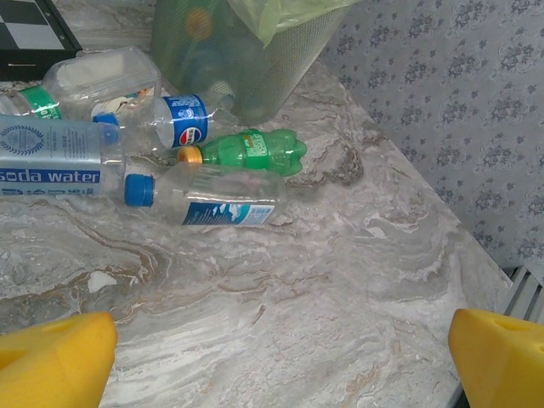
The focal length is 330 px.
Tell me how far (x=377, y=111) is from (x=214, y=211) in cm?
57.3

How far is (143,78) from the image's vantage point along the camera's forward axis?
365mm

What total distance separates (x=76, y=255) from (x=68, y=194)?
2.32 inches

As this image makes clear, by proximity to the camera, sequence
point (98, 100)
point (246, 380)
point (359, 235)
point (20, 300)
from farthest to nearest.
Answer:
point (359, 235), point (98, 100), point (246, 380), point (20, 300)

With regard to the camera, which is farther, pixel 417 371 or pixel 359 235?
pixel 359 235

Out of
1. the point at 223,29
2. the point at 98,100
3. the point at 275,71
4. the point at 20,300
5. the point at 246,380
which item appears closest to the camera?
the point at 20,300

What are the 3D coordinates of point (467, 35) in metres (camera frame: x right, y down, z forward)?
(0.350, -0.310, 0.604)

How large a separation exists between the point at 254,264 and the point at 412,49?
580 mm

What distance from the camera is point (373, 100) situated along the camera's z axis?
2.510 ft

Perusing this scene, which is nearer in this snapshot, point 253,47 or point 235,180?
point 235,180

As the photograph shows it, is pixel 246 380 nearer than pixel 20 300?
No

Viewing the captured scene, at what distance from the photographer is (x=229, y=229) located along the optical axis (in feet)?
1.221

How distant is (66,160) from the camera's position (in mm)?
271

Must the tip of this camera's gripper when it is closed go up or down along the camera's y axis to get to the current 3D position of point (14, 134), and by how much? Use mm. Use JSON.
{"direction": "up", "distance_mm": 90}

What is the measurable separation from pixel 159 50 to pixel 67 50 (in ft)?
0.347

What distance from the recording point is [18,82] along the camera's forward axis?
354 millimetres

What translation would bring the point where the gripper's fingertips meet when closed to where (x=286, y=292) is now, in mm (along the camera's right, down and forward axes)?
(9, 60, 267)

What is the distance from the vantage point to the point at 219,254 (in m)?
0.349

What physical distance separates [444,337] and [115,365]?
1.274ft

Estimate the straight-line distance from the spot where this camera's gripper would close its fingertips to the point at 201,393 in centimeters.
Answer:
22.2

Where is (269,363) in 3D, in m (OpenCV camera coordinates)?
(-0.007, 0.147, 0.308)

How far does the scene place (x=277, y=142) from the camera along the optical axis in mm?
404

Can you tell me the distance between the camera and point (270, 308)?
1.120 ft

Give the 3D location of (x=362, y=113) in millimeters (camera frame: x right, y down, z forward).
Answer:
(177, -187, 682)

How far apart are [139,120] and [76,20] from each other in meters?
0.230

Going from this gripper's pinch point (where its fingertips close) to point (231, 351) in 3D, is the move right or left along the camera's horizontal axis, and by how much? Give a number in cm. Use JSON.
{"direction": "left", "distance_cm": 4.1}

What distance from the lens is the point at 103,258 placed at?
293mm
